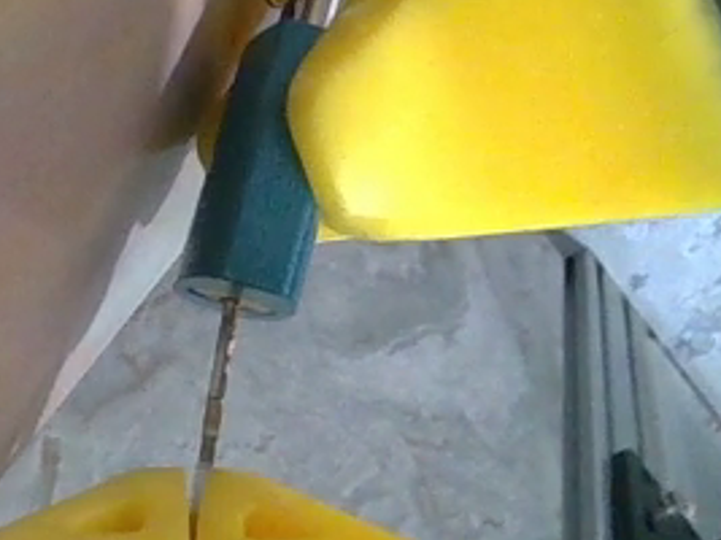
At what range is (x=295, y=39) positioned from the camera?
0.313ft

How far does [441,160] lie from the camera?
9.1cm

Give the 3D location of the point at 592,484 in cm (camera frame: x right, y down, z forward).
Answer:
(10.4, 9.6, 52.7)

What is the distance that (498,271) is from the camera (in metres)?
0.58

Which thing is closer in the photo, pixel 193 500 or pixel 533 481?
pixel 193 500

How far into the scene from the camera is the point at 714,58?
88 mm

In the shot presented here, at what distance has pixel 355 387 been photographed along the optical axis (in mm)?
380

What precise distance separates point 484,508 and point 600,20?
351mm

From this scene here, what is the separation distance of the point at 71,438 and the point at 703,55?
197mm

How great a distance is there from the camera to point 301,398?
0.35 metres

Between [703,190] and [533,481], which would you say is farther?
[533,481]

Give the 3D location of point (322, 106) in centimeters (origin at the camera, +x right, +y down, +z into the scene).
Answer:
(-0.3, -1.4, 8.9)

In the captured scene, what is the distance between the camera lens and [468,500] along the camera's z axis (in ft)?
1.34

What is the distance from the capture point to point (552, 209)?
3.64 inches

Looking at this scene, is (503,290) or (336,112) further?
(503,290)

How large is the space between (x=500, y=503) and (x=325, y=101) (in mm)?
363

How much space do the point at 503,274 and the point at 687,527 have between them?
0.15 metres
